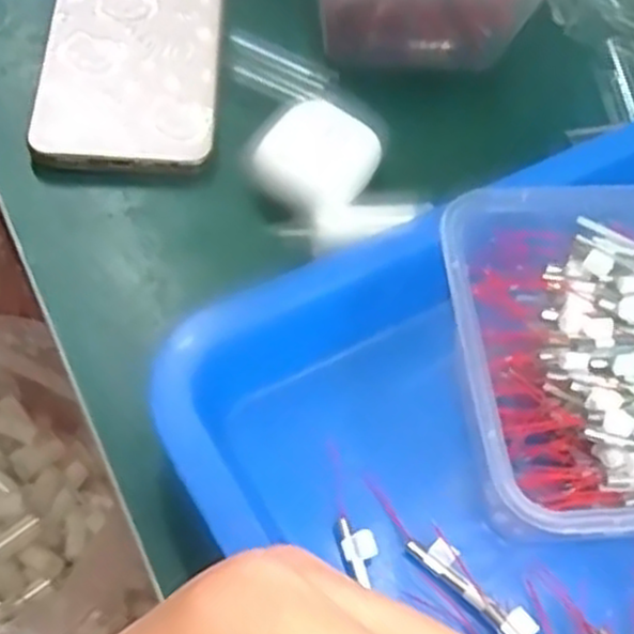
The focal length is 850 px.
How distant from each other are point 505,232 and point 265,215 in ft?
0.325

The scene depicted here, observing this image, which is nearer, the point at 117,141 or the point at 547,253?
the point at 547,253

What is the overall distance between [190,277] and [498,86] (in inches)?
7.12

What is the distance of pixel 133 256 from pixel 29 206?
0.172 feet

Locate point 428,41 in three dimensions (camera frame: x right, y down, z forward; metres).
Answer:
(0.051, -0.127, 0.404)

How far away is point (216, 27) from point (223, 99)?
0.161ft

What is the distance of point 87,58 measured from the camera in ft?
1.214

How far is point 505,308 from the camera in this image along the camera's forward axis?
0.972 feet

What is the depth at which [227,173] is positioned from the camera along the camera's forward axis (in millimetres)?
358

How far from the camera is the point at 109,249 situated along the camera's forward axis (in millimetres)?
333

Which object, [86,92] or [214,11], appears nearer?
[86,92]

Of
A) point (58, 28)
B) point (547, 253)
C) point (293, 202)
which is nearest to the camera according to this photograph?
point (547, 253)

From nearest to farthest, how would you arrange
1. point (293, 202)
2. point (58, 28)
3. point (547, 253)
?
point (547, 253)
point (293, 202)
point (58, 28)

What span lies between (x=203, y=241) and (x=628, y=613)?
20.6 cm

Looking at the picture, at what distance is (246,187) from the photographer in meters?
0.348

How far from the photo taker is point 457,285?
0.264 meters

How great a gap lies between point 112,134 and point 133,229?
0.041 m

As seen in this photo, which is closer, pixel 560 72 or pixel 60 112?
pixel 60 112

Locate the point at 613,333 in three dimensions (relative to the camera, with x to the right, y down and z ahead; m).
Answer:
(0.098, 0.006, 0.283)

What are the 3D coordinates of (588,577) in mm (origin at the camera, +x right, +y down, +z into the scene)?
(89, 86, 276)

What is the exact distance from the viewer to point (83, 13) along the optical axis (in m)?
0.391

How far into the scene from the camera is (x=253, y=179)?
349 millimetres

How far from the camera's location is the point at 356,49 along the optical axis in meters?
0.399
